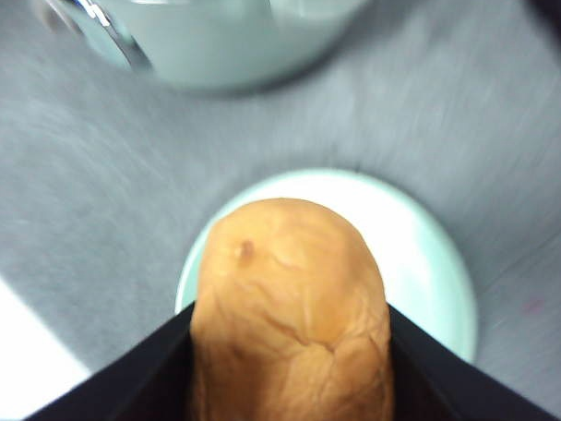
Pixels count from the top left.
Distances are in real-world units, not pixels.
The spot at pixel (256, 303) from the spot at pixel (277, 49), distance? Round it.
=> Around 23 centimetres
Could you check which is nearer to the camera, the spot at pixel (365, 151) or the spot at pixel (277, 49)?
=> The spot at pixel (277, 49)
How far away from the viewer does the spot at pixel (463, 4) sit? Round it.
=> Around 34 centimetres
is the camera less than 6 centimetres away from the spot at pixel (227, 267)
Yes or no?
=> No
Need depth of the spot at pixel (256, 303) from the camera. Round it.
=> Around 9 centimetres
